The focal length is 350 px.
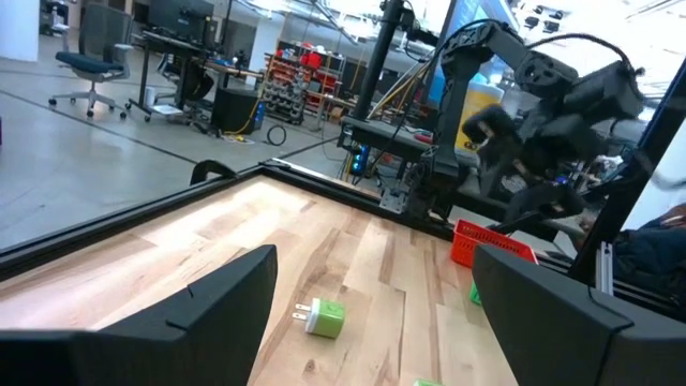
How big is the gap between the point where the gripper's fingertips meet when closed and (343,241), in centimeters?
48.2

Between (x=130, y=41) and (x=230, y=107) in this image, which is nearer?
(x=130, y=41)

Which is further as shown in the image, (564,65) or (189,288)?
(564,65)

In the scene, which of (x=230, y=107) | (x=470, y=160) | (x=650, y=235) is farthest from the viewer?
(x=230, y=107)

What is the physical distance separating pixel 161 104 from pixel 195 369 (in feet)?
16.182

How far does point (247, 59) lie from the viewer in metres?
4.499

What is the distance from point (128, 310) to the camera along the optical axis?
31.0cm

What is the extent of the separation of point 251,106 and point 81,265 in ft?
14.195

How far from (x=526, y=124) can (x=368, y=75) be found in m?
0.772

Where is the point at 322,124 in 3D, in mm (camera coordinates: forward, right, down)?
(4753, -328, -975)

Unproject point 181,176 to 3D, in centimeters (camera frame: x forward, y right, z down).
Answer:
(283.3, -134.7, -16.3)

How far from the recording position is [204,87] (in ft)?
14.393

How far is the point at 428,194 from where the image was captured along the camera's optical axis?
74.6cm

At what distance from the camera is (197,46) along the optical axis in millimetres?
3728

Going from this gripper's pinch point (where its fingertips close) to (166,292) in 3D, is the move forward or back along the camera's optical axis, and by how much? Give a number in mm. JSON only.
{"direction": "forward", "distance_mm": 238}

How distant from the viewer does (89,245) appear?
37.8 centimetres

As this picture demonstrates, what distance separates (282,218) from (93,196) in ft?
6.908

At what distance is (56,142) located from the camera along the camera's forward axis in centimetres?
273.2

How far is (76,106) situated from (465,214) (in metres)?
4.356

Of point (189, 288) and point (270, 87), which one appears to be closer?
point (189, 288)

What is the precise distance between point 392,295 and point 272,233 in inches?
8.09

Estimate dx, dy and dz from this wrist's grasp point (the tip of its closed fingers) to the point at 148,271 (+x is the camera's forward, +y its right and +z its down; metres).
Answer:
(0.257, -0.221, 0.061)

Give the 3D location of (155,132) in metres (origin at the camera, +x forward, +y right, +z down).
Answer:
(3.701, -2.040, -0.685)

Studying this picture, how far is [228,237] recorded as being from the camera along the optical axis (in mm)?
485

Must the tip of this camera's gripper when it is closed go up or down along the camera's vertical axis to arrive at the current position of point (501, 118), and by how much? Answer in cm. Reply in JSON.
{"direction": "up", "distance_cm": 12.0}

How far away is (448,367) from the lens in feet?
1.200

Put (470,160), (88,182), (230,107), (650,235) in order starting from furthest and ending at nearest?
(230,107), (88,182), (470,160), (650,235)
